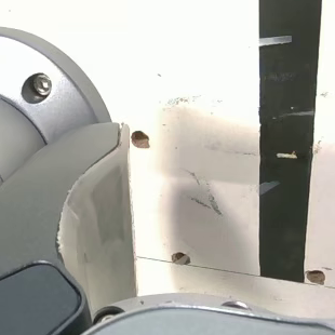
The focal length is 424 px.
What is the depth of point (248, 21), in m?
0.15
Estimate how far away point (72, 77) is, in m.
0.18
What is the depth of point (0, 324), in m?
0.07
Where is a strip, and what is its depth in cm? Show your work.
Pixel: (290, 103)
Edges: (259, 100), (315, 103)
Size in the image = sqrt((315 - 259)**2 + (103 - 100)**2) = 56 px
Actual size ~ 2.1 cm
Depth = focal length * actual size / size in the image = 424 * 2.1 / 56 = 15.9 cm
